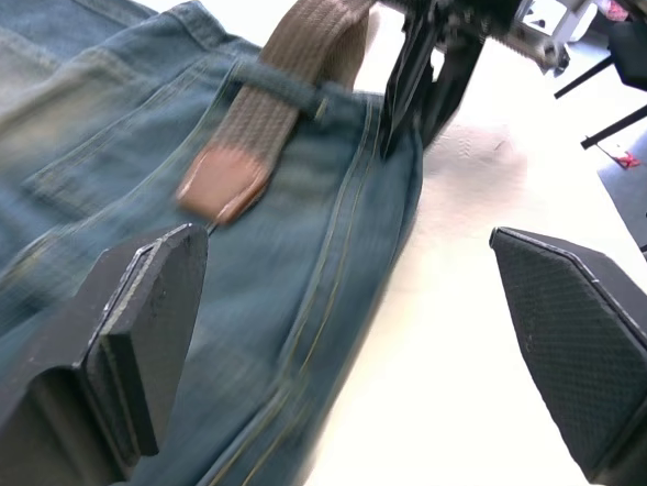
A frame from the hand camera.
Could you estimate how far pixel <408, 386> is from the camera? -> 7.1 in.
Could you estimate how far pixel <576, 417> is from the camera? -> 2.8 in.
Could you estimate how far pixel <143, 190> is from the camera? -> 8.3 in.
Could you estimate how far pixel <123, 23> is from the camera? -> 12.8 in.
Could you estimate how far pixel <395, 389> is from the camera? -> 7.0 in.
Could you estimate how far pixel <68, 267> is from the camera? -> 6.9 in.
